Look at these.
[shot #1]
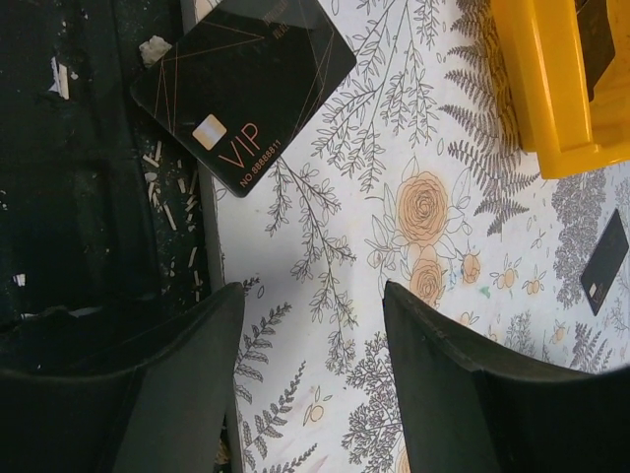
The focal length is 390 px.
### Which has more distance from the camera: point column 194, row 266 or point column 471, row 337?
point column 194, row 266

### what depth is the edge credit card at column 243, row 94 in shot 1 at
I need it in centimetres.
14.7 cm

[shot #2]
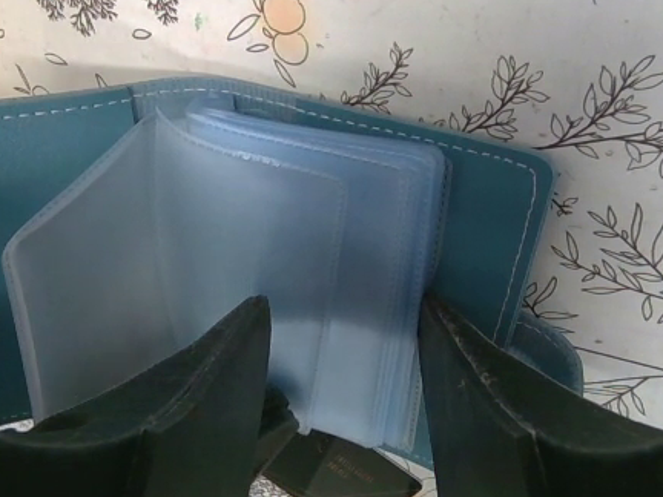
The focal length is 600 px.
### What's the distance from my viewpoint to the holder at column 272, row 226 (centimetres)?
13.9 cm

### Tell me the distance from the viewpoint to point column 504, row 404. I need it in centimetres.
8.3 cm

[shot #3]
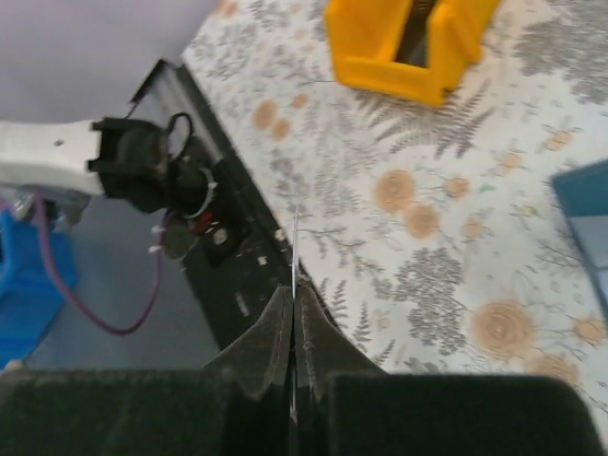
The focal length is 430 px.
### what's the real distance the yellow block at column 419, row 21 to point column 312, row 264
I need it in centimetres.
25.1 cm

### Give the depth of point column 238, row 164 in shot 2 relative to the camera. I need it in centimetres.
13.3 cm

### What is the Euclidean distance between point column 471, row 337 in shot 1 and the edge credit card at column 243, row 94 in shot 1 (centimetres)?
11.6 cm

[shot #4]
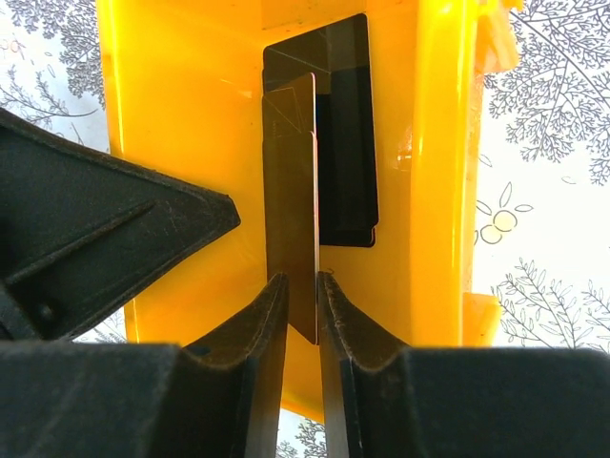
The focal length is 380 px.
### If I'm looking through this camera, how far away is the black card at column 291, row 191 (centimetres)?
16.1 cm

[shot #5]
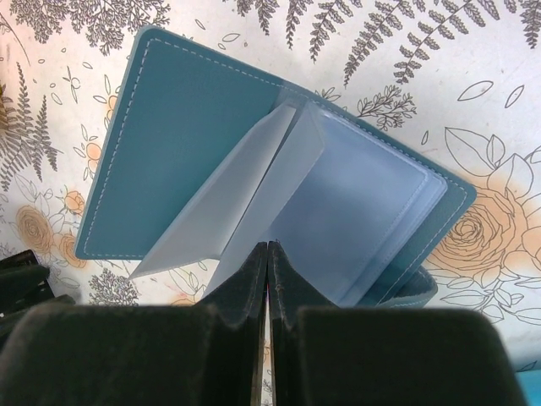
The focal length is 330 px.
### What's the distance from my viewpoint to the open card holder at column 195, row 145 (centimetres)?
12.8 cm

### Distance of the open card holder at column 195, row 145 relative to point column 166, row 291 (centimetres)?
12.7 cm

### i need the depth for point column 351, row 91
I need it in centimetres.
14.5 cm

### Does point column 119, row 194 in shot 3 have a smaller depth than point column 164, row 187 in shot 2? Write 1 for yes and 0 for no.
0

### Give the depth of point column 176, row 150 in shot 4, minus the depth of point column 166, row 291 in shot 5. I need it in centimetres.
-7.6 cm

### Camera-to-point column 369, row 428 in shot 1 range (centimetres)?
20.1 cm

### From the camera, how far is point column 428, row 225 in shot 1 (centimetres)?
21.1 cm

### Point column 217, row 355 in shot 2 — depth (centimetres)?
10.4 cm

